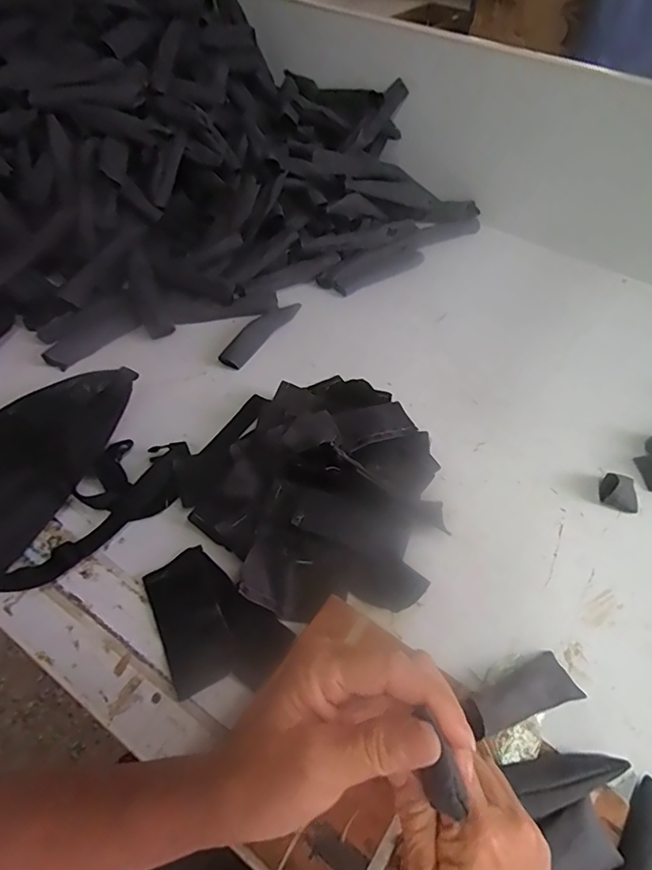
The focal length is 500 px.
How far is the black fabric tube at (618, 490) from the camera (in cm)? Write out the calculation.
Edge pixels: (618, 474), (618, 511)
Real span: about 3.9 cm
Span in the image = 511 - 474 = 37 px
Distance = focal length * real span / span in the image = 500 * 3.9 / 37 = 52.7 cm
